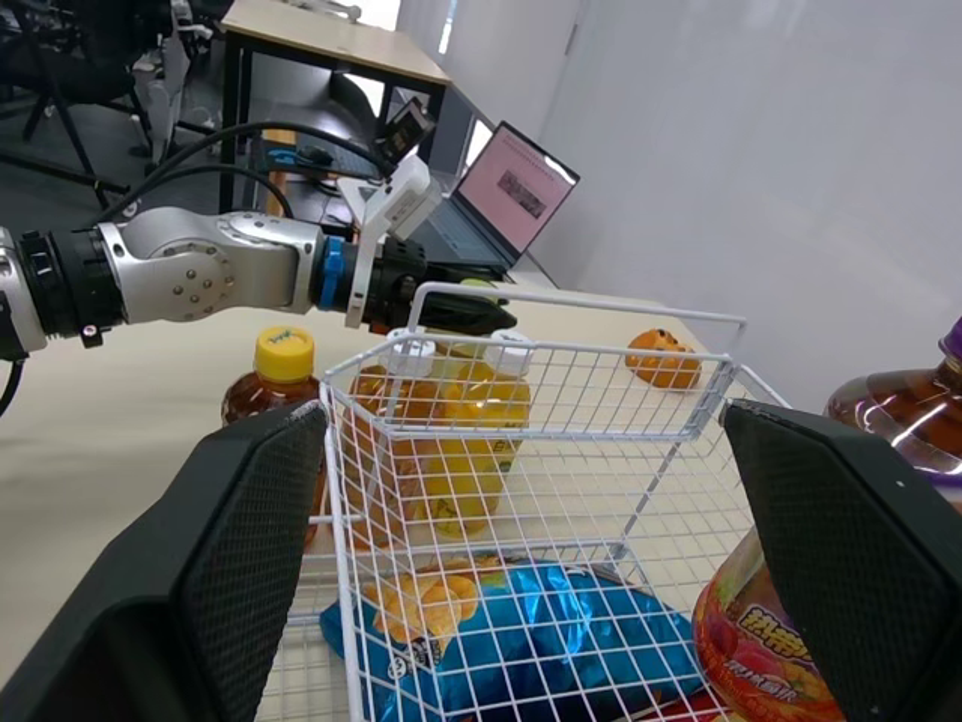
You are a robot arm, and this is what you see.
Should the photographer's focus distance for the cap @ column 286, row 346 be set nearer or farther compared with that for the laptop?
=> Nearer
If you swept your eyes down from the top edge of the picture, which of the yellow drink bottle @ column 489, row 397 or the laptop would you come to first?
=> The laptop
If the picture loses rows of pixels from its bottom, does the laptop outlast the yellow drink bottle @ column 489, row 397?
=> Yes
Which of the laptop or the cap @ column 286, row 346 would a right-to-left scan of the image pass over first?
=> The laptop
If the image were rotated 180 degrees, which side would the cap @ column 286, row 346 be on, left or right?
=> Right
